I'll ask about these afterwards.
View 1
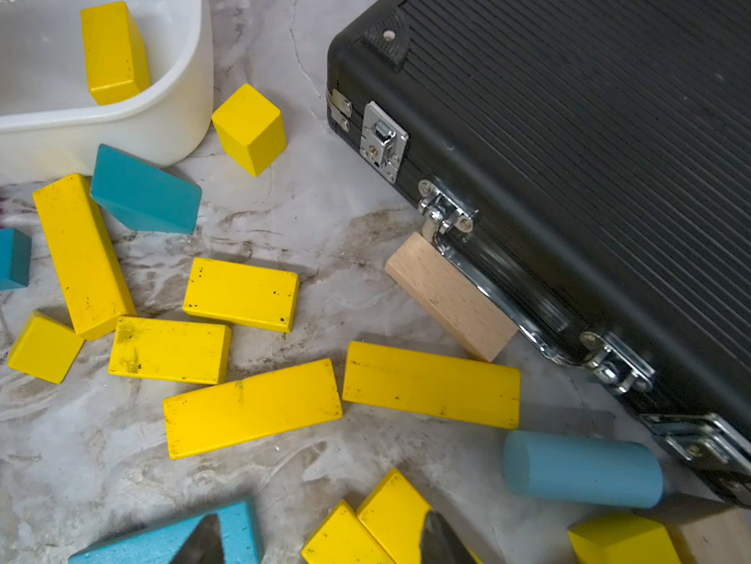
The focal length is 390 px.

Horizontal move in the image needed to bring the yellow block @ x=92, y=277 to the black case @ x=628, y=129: right.
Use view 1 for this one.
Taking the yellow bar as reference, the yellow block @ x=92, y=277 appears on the left side in the photo.
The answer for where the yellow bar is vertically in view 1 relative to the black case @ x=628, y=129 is down.
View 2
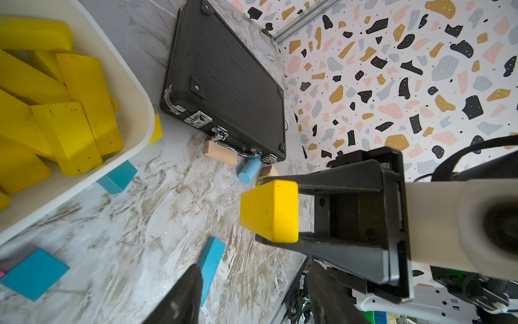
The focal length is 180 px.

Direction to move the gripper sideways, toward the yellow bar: left.
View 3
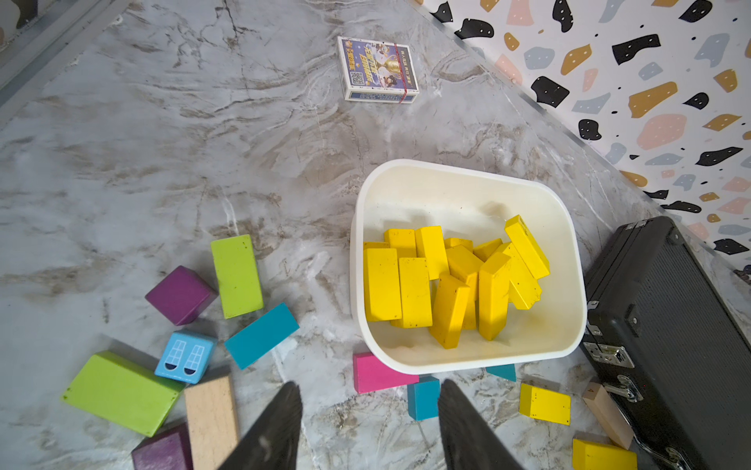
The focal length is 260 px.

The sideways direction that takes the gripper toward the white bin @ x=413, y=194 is right.
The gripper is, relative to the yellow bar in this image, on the left.
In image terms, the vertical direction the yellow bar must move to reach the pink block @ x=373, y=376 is down.
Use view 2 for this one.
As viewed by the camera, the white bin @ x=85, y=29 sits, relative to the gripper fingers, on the left.
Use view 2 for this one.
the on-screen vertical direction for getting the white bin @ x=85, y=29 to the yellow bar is down
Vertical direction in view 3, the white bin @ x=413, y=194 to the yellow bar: down.
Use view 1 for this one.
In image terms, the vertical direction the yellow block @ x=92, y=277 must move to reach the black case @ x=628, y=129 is up.
